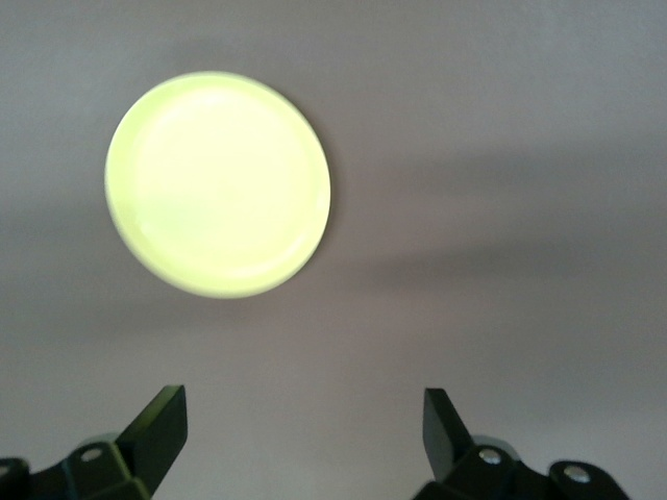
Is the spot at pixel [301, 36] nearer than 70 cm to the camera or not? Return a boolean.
True
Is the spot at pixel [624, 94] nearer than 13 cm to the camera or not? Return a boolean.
False
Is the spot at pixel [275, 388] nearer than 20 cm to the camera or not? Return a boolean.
False
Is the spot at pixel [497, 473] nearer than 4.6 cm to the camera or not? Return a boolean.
False
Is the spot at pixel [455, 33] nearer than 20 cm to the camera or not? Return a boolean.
False
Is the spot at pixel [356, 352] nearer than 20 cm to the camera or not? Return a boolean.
False
